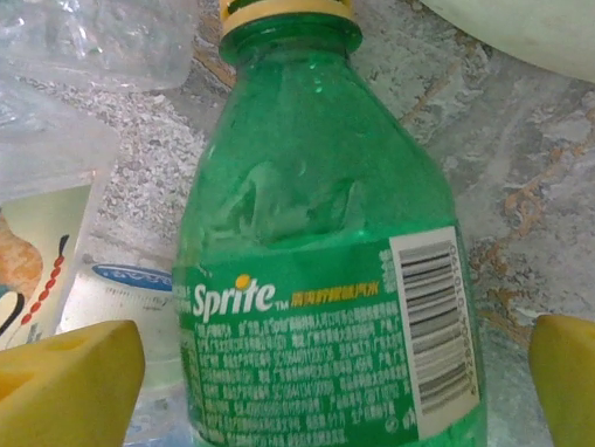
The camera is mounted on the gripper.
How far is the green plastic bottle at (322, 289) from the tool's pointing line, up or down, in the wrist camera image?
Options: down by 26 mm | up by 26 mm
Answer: up by 26 mm
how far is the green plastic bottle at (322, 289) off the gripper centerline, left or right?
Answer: Left by 3 mm
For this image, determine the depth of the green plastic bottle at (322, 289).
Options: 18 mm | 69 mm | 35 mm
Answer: 69 mm
